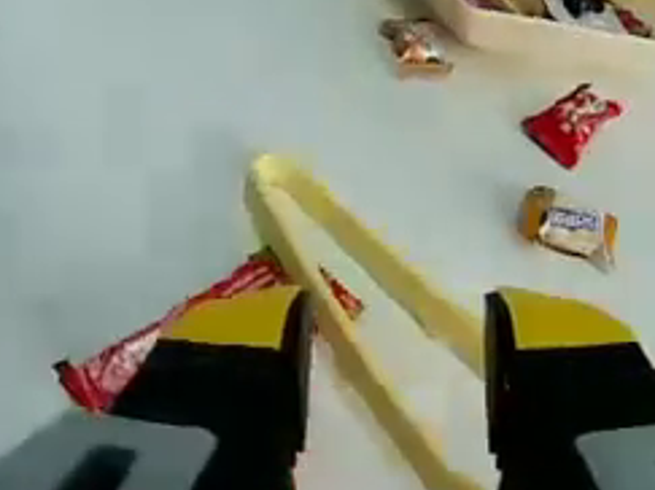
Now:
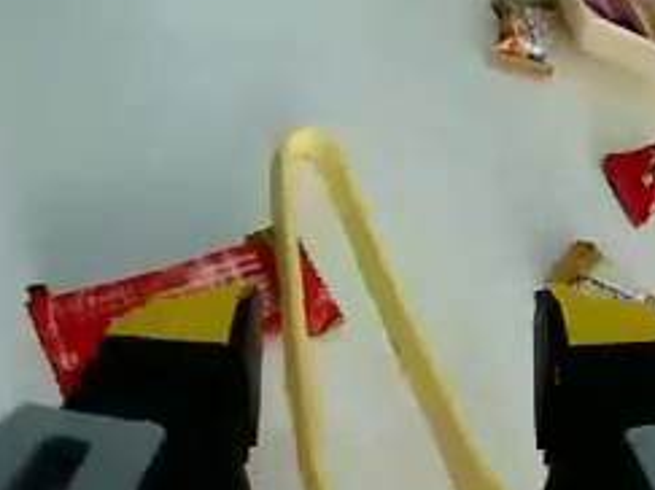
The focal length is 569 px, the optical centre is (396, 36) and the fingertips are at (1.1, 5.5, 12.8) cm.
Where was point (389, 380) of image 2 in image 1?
[425, 345]
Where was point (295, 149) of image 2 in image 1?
[263, 178]
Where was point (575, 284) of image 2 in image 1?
[544, 217]
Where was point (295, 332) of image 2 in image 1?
[338, 321]
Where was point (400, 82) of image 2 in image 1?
[325, 106]
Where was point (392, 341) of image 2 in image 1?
[409, 311]
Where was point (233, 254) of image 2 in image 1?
[244, 273]
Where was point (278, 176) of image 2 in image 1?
[259, 200]
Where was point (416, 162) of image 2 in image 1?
[366, 165]
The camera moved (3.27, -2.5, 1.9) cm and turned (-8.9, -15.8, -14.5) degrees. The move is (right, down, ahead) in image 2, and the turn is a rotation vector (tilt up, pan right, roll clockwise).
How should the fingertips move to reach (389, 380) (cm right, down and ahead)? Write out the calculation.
In image 1: (425, 345)
Lens distortion: large, but it has little effect on this depth
Corrected for the turn = (425, 345) rotated by (8.9, 15.8, 14.5) degrees = (513, 264)
Disparity in x = 513 - 389 = 124 px
Pixels from centre = 513 - 396 = 117 px
Depth = (focal length * move right - pixels from centre * move ahead) / disparity = (569 * 3.27 - 117 * 1.9) / 124 = (1860.63 - 222.3) / 124 = 1638.33 / 124 = 13.2 cm
Right of the camera ≈ -0.2 cm
Down from the camera ≈ 9.2 cm
Offset = (right, down, depth) - fingertips = (-0.2, 9.2, 13.2) - (1.1, 5.5, 12.8) = (-1.3, 3.7, 0.4) cm
If I closed now, would that point be between the fingertips? no
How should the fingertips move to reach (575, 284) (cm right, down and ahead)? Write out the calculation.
In image 1: (544, 217)
Lens distortion: too large to triangulate
Depth ≈ 16.1 cm
Right of the camera ≈ 5.7 cm
Down from the camera ≈ 7.8 cm
Offset = (right, down, depth) - fingertips = (5.7, 7.8, 16.1) - (1.1, 5.5, 12.8) = (4.6, 2.3, 3.3) cm
If I closed now, would that point be between the fingertips? no
